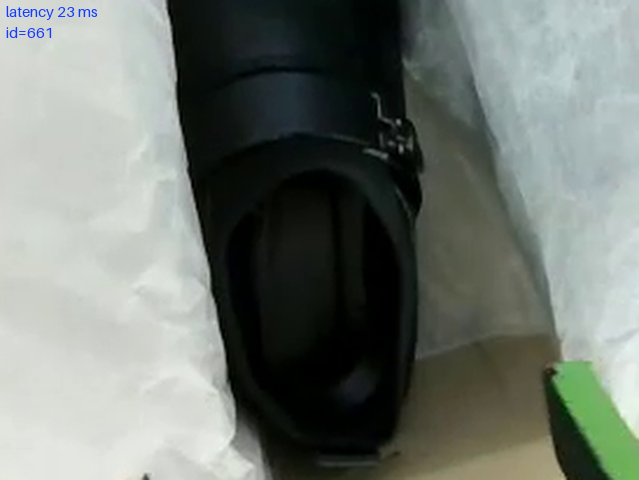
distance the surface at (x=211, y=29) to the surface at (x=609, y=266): 144 millimeters
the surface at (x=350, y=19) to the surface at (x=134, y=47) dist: 70 millimeters
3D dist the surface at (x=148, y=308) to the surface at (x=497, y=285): 161 millimeters
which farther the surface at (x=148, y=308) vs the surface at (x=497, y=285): The surface at (x=497, y=285)
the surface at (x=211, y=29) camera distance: 234 millimeters
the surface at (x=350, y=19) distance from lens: 243 millimeters
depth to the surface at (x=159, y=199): 217 millimeters
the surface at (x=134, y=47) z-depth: 206 millimeters
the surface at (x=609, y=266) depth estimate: 259 millimeters
